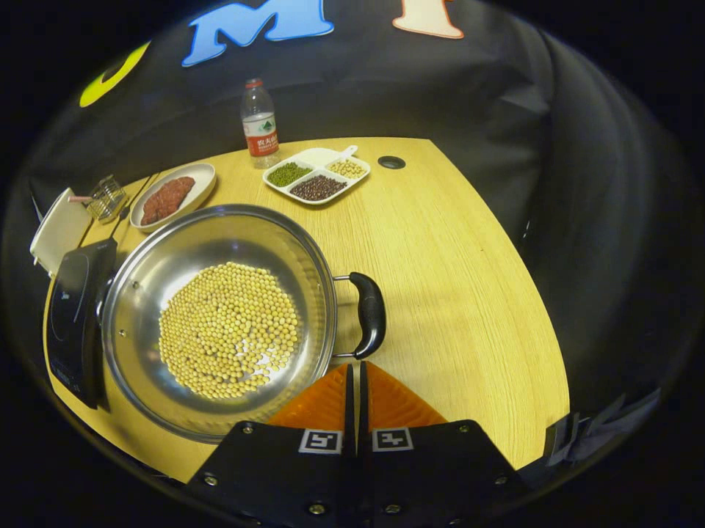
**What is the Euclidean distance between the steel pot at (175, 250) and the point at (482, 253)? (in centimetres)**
A straight line from the steel pot at (175, 250) to the point at (482, 253) would be 39.9 cm long.

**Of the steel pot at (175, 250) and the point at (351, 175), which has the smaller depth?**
For the steel pot at (175, 250) versus the point at (351, 175), closer to the camera is the steel pot at (175, 250).

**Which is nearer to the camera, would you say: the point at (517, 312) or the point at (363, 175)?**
In the comparison between the point at (517, 312) and the point at (363, 175), the closer to the camera is the point at (517, 312).

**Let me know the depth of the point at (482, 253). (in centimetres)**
In camera coordinates, the point at (482, 253) has a depth of 28.8 cm.

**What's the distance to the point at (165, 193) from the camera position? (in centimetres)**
The point at (165, 193) has a depth from the camera of 34.0 cm.

